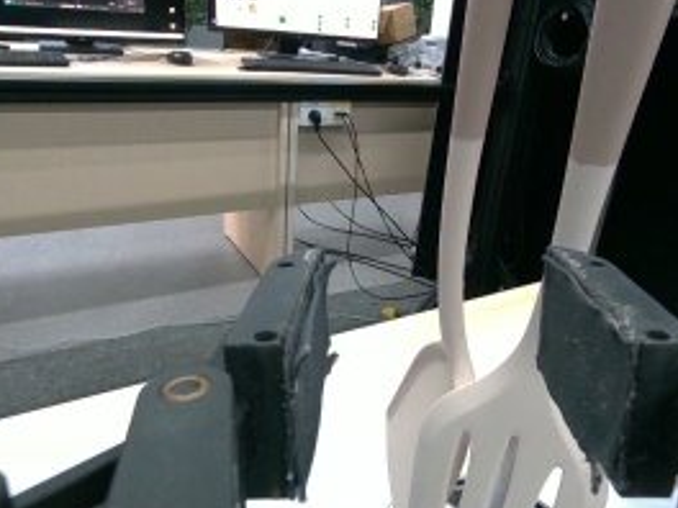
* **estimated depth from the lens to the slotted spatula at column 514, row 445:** 22 centimetres
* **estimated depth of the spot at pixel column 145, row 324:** 180 centimetres
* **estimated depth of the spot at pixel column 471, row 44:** 20 centimetres
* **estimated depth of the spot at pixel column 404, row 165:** 196 centimetres
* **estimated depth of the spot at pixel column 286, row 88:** 117 centimetres
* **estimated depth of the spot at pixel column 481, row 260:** 164 centimetres
